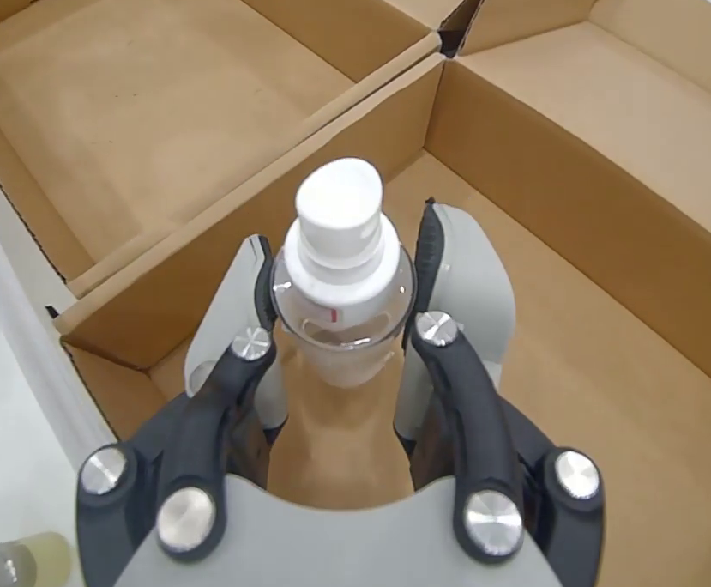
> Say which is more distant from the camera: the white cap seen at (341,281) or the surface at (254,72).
Looks like the surface at (254,72).
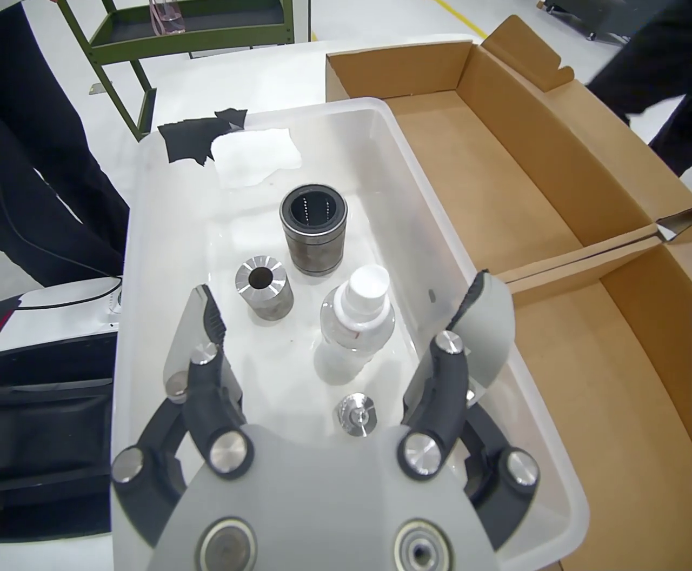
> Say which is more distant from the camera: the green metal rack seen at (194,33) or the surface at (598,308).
Looks like the green metal rack seen at (194,33).
